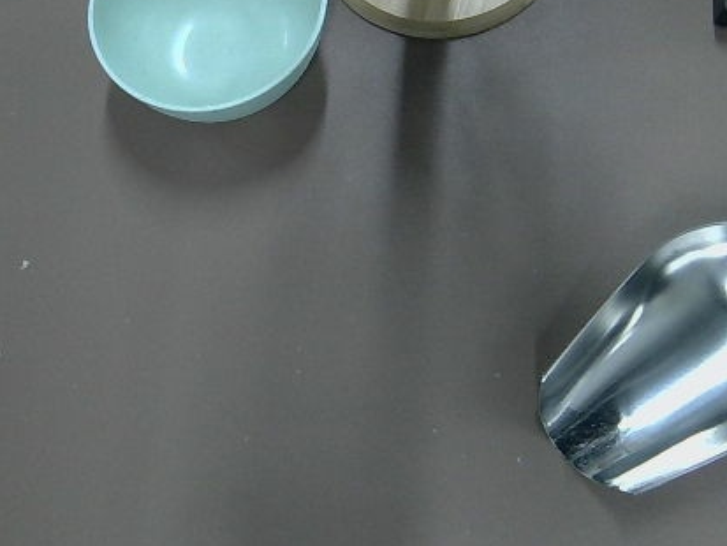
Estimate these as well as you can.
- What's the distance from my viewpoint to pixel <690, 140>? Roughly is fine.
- approx. 46 centimetres
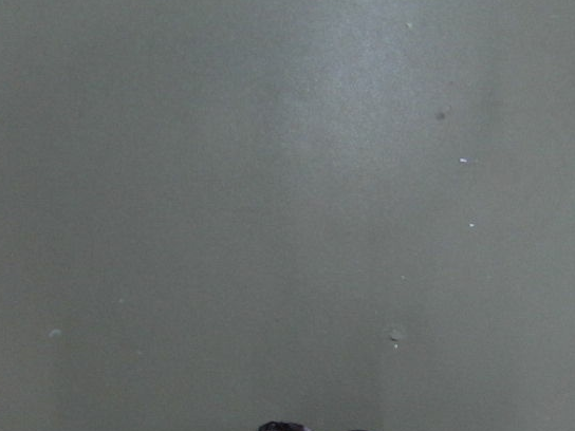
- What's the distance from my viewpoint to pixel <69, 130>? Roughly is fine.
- approx. 19 centimetres
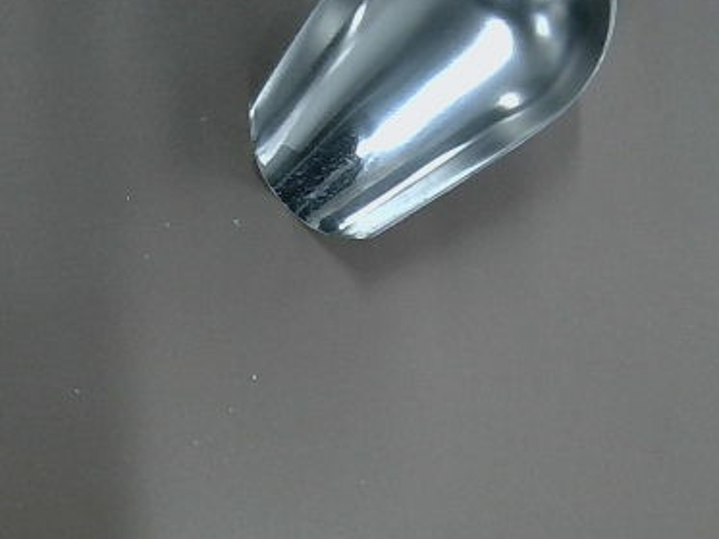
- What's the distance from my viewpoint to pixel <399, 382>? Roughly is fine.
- approx. 36 centimetres
